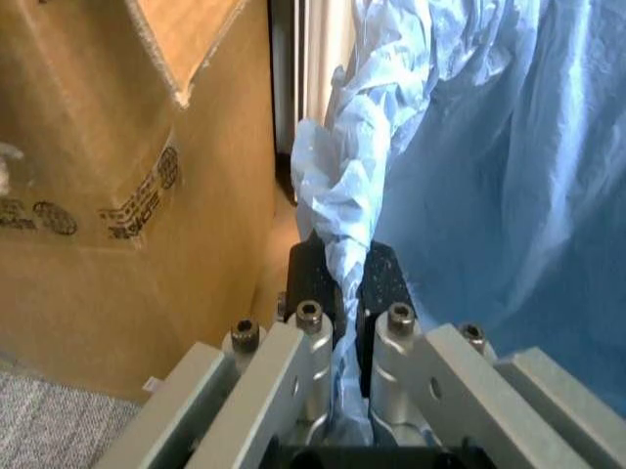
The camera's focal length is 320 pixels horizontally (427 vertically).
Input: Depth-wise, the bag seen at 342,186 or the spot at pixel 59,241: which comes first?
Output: Closer: the bag seen at 342,186
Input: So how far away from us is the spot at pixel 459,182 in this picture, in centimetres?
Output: It's roughly 19.8 cm from the lens.
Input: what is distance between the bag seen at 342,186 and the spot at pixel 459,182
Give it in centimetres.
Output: Close to 12.3 cm.
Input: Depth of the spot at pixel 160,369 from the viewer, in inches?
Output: It's roughly 14.0 in from the lens.
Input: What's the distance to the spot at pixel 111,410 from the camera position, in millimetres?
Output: Close to 438 mm.
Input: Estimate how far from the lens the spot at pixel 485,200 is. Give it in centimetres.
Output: 20.1 cm from the camera.
